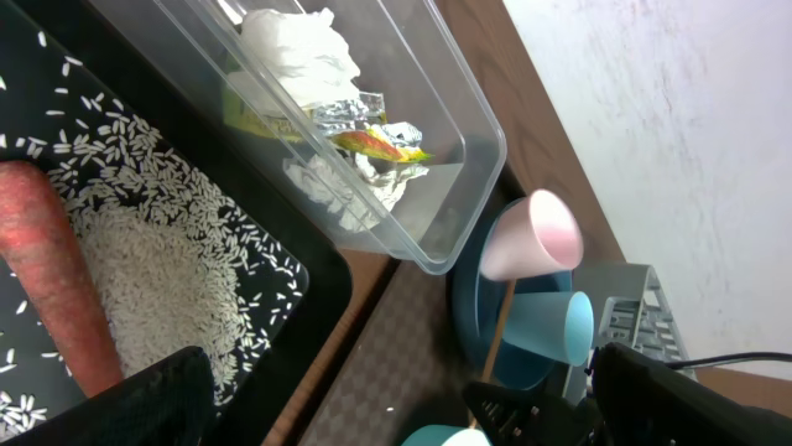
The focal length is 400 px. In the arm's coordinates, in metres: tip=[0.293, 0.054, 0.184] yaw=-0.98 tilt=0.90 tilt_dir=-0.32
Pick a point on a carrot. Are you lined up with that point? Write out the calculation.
Carrot: at (40, 248)
Going straight down, the gripper lands at: (164, 292)
Error right in the image ≈ -0.056 m
Error up in the image ≈ 0.026 m
Image right, in the arm's axes = (cos(yaw), sin(yaw)) = (cos(-0.98), sin(-0.98)) = (0.557, -0.830)
Image up, in the arm's axes = (-sin(yaw), cos(yaw)) = (0.830, 0.557)
Move = error right × image right + error up × image up = -0.056 × (0.557, -0.830) + 0.026 × (0.830, 0.557) = (-0.010, 0.061) m
Target = tip + move = (0.293, 0.054) + (-0.010, 0.061) = (0.283, 0.115) m
Distance to move = √((-0.010)² + 0.061²) = 0.062 m
Lined up (within 0.02 m)? 0.062 ≥ 0.02, so no
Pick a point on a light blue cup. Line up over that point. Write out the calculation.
Light blue cup: at (551, 316)
Going straight down, the gripper lands at: (164, 292)
Error right in the image ≈ 0.329 m
Error up in the image ≈ -0.043 m
Image right, in the arm's axes = (cos(yaw), sin(yaw)) = (cos(-0.98), sin(-0.98)) = (0.557, -0.830)
Image up, in the arm's axes = (-sin(yaw), cos(yaw)) = (0.830, 0.557)
Move = error right × image right + error up × image up = 0.329 × (0.557, -0.830) + (-0.043) × (0.830, 0.557) = (0.148, -0.297) m
Target = tip + move = (0.293, 0.054) + (0.148, -0.297) = (0.441, -0.243) m
Distance to move = √(0.148² + (-0.297)²) = 0.332 m
Already lined up (within 0.02 m)? 0.332 ≥ 0.02, so no
